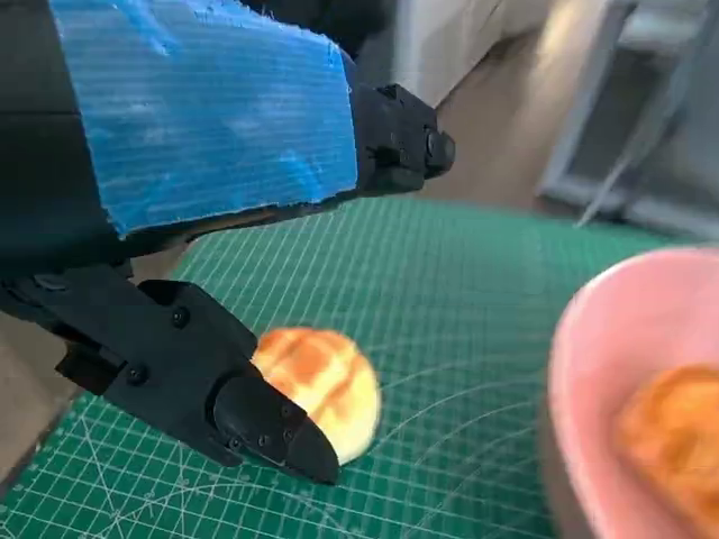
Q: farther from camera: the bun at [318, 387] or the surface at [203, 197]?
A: the bun at [318, 387]
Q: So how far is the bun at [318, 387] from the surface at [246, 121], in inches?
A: roughly 6.5 in
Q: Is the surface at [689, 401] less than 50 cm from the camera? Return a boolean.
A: true
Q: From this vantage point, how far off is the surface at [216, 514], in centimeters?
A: roughly 21.1 cm
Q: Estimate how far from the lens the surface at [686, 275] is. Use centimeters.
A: roughly 21.4 cm
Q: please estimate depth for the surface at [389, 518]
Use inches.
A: roughly 8.3 in
